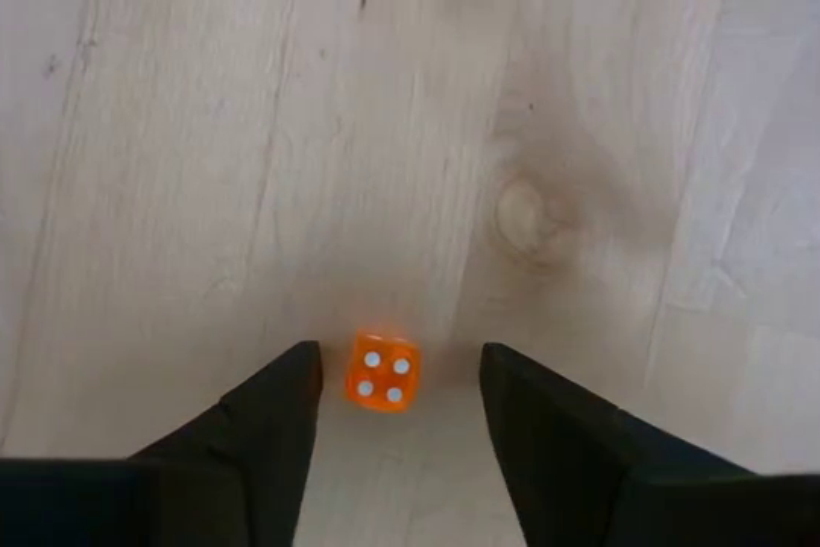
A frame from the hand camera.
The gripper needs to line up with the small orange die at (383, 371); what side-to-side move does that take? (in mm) 2 mm to the left.
